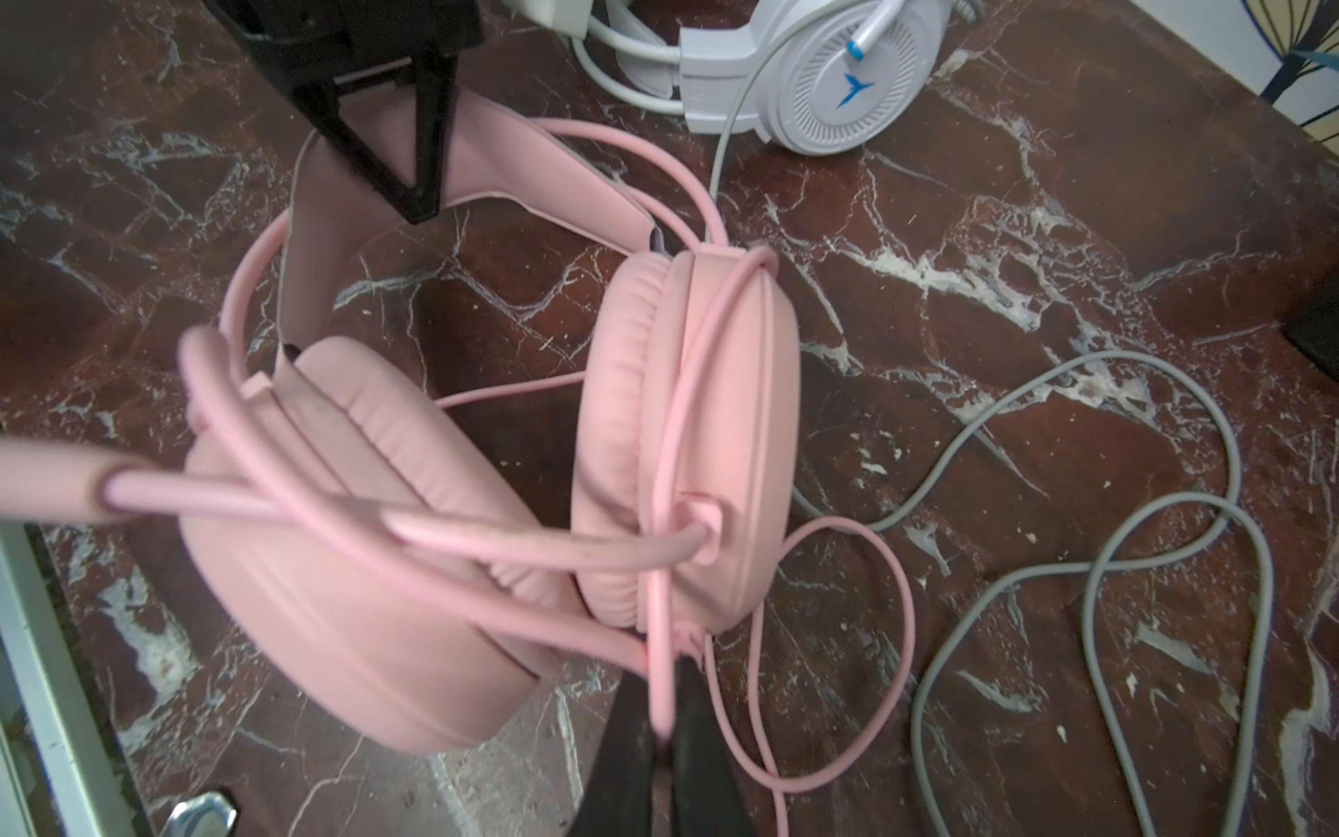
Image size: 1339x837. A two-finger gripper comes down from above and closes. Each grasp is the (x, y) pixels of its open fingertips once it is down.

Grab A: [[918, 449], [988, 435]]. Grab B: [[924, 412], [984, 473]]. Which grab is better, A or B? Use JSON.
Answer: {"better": "B", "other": "slips"}

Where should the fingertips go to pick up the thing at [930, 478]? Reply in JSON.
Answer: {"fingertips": [[928, 428], [971, 469]]}

